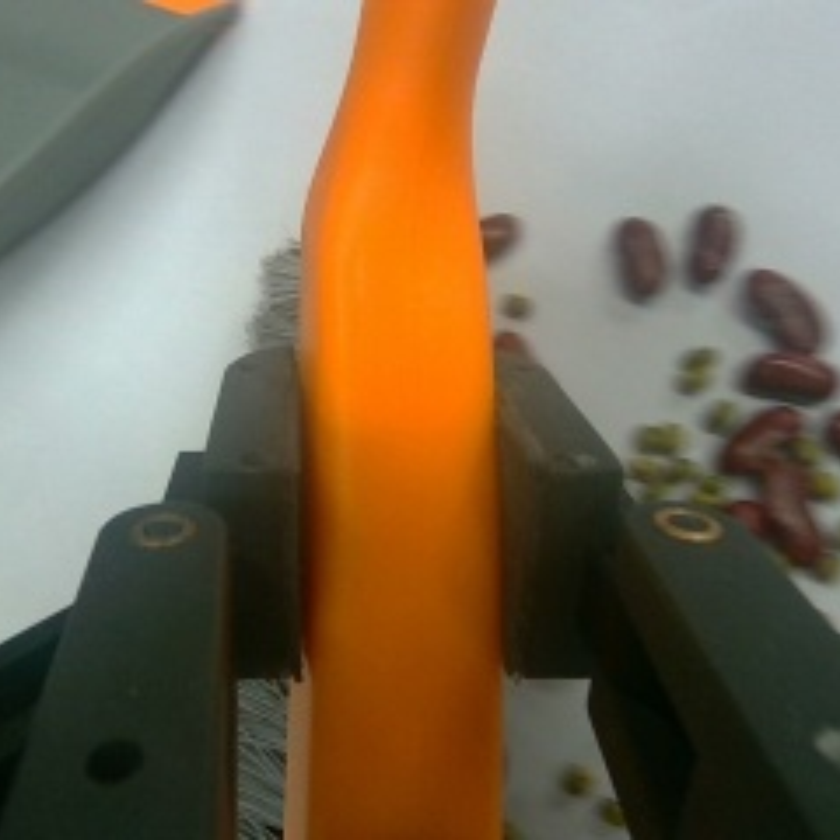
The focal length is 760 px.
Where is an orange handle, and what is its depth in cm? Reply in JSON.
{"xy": [393, 729], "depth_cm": 8.1}
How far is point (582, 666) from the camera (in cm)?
8.2
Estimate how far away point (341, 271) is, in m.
0.079
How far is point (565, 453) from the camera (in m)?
0.076
